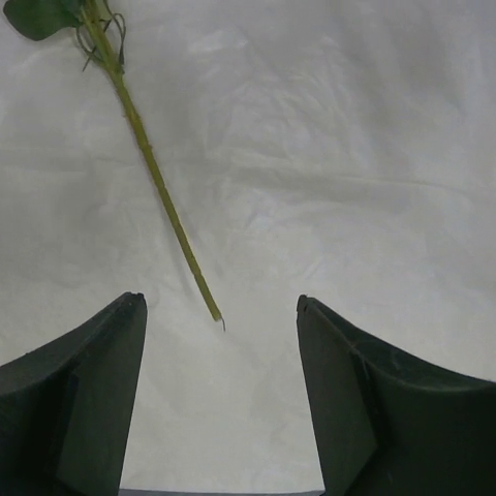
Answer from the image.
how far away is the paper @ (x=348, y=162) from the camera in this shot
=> 27.5 centimeters.
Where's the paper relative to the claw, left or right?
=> Right.
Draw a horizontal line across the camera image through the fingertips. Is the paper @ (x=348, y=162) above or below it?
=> Above.
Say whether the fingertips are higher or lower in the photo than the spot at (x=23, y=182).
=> Lower.
